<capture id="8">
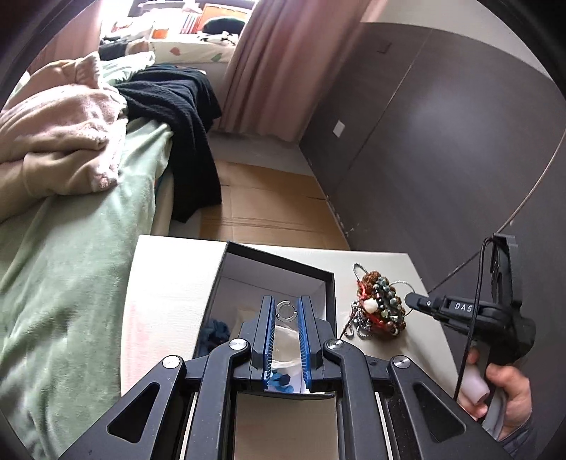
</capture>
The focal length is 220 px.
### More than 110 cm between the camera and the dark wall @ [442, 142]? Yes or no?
No

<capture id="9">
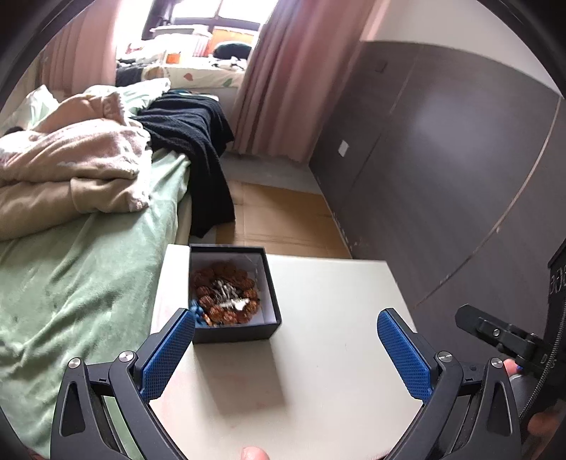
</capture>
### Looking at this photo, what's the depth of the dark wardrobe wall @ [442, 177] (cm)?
Approximately 58.5 cm

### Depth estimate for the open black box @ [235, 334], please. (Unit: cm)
Approximately 22.6 cm

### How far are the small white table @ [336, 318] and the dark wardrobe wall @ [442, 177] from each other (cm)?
Approximately 64.6 cm

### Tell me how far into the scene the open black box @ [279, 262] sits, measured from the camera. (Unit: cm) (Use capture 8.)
Approximately 19.0 cm

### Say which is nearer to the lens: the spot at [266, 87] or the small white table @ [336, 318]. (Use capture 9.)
The small white table @ [336, 318]

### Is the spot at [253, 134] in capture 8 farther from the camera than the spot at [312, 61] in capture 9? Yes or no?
Yes

